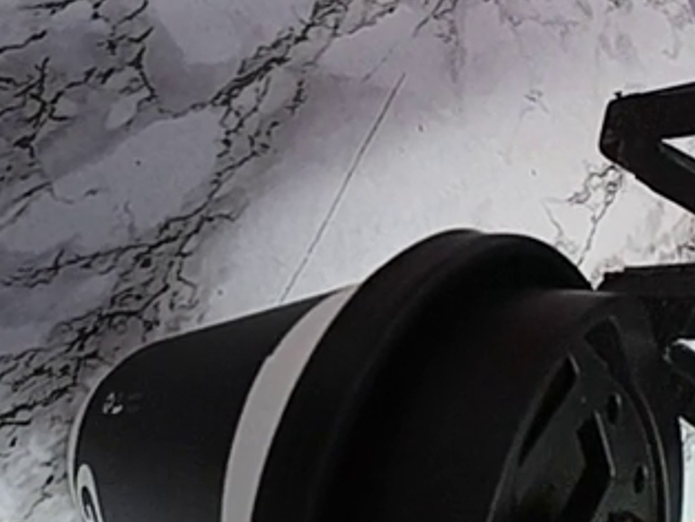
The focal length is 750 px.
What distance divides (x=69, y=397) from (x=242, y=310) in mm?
56

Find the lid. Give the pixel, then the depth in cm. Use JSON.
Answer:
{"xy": [496, 498], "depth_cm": 7.9}

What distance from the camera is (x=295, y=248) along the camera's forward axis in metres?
0.225

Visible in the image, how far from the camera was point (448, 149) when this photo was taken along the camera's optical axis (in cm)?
27.7

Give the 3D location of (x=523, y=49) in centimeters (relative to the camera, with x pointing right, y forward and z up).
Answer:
(8.0, 32.1, 9.3)

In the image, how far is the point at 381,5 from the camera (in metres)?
0.264

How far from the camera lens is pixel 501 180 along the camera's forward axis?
0.295 metres

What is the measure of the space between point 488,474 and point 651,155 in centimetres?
12.0

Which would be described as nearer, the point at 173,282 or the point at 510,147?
the point at 173,282

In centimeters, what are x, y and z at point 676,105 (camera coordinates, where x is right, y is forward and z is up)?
(7.8, 16.3, 3.5)

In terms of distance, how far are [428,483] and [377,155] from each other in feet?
0.589

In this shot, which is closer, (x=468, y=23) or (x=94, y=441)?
(x=94, y=441)

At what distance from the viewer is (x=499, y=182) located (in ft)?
0.967

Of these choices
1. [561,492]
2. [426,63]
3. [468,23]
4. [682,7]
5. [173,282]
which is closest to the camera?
[561,492]

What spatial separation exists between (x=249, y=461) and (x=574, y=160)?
275 mm

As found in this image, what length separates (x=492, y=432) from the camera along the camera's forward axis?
0.273 feet

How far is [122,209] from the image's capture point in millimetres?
190

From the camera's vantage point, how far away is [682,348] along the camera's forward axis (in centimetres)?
12.4
